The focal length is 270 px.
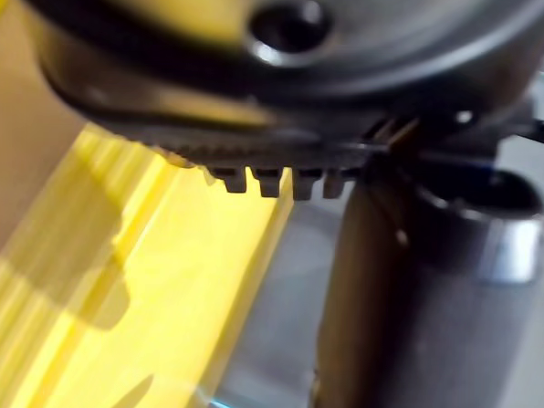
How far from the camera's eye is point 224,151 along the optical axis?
0.217ft

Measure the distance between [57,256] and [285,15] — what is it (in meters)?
0.128

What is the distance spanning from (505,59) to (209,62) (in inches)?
1.80

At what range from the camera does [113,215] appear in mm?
124

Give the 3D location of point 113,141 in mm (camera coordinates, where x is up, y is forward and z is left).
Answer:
(28, 132, 71)

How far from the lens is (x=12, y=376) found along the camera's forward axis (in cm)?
10.3

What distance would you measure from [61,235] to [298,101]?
123 mm

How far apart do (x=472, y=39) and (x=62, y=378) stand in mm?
176

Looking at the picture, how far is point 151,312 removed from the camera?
0.183 m

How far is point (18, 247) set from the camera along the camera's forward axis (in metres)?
0.119

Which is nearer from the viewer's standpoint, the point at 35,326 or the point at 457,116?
the point at 457,116

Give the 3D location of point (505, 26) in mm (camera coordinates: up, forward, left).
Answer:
(25, 38, -33)

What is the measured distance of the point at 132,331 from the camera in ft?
0.561

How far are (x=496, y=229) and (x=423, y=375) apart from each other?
26 millimetres

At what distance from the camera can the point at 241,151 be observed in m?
0.065

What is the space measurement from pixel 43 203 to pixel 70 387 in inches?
3.38

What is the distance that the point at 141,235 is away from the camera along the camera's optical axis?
5.57 inches

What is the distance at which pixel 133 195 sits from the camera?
12.8 centimetres

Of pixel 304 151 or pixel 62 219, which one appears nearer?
pixel 304 151

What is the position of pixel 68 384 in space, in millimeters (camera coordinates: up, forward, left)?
(-83, 126, 93)

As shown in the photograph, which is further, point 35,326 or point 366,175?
point 35,326
